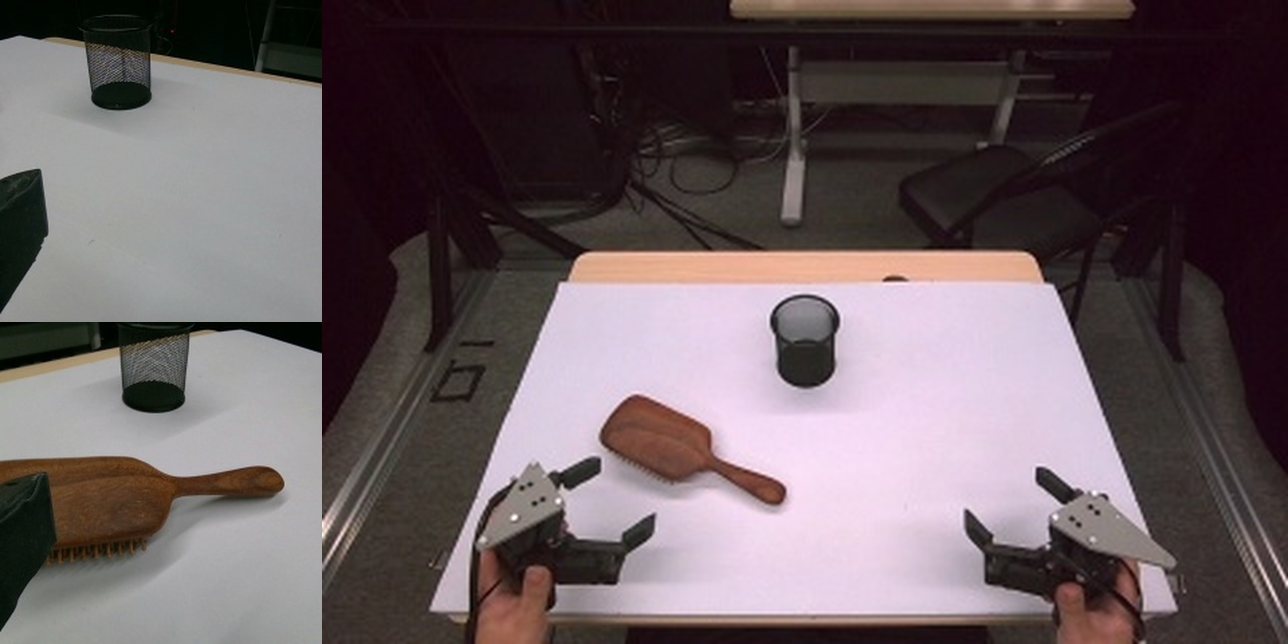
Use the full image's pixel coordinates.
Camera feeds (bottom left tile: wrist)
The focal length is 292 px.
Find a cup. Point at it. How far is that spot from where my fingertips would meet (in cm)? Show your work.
Where the fingertips would meet: at (203, 499), depth ≈ 11.2 cm
Cup: at (153, 364), depth ≈ 32.1 cm
Forward = object depth − fingertip depth = 32.1 − 11.2 = 20.9 cm
Right of the fingertips ≈ -3.5 cm
Down from the fingertips ≈ -13.8 cm
Straight-line distance = √(forward² + right² + down²) = √(20.9² + (-3.5)² + (-13.8)²) = 25.3 cm
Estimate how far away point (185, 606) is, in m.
0.176
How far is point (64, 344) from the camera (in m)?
1.448
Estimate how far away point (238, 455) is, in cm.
30.1
